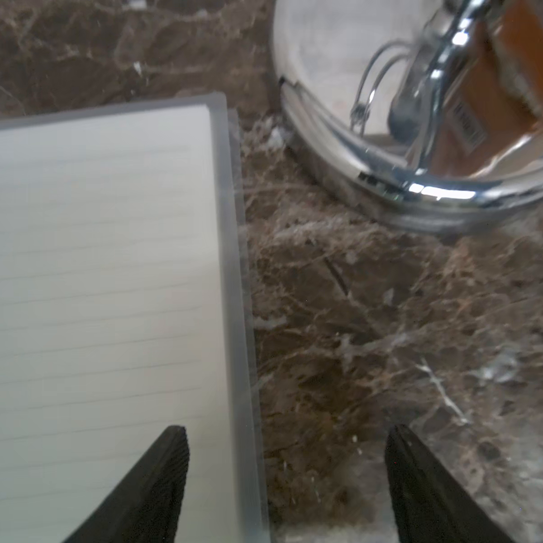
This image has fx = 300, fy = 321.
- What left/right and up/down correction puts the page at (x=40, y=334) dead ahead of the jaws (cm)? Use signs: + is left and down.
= +9.2, -1.7
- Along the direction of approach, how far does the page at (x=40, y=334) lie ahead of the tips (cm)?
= 2.9
